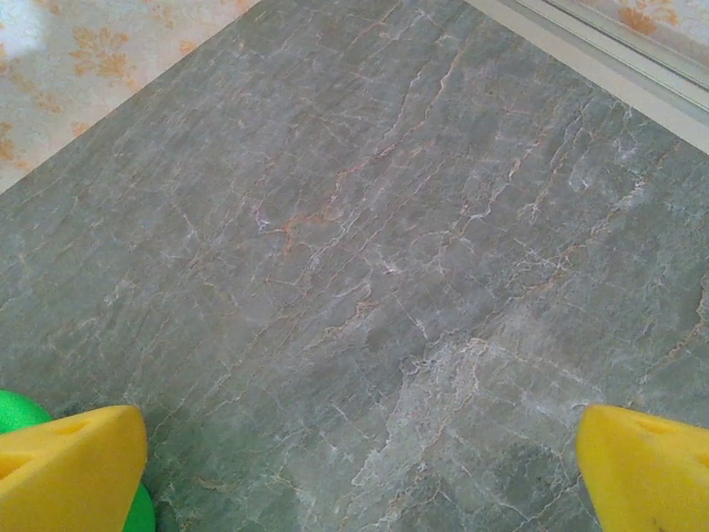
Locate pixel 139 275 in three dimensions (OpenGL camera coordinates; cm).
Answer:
(-16.5, -1.0, -32.3)

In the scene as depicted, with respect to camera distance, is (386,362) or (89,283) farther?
(89,283)

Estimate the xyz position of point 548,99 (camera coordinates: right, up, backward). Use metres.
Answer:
(0.119, 0.102, -0.270)

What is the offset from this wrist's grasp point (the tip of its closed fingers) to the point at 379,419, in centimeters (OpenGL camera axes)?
(1.0, -4.6, -12.9)

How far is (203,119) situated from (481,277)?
0.28 meters

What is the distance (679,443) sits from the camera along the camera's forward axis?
0.07 meters

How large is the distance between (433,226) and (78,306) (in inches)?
10.88

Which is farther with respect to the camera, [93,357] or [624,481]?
[93,357]

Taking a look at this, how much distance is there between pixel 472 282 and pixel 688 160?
0.425ft

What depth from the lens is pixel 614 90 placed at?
0.854ft

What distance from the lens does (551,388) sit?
7.97 inches

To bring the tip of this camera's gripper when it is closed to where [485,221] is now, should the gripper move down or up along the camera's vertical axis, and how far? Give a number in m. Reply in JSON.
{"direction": "up", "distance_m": 0.059}

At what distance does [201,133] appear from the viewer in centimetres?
37.0

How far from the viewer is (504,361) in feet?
0.70

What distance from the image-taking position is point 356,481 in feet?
0.70

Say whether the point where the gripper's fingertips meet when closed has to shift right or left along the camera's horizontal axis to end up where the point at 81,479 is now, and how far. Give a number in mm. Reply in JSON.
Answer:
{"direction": "left", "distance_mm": 48}

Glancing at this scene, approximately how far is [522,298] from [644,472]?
157 millimetres

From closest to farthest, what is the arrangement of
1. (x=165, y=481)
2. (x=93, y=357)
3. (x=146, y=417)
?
(x=165, y=481) < (x=146, y=417) < (x=93, y=357)

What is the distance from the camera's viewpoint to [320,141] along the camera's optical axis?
31.9 centimetres

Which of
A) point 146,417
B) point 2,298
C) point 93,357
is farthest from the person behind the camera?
point 2,298

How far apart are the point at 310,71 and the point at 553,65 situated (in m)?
0.19

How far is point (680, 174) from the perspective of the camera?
22.4cm

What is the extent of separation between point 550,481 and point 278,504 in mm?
132

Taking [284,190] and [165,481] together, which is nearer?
[165,481]

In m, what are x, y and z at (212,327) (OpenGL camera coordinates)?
(-0.095, -0.042, -0.281)

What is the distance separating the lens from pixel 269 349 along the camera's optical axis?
0.26 meters

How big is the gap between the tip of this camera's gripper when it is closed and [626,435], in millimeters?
51
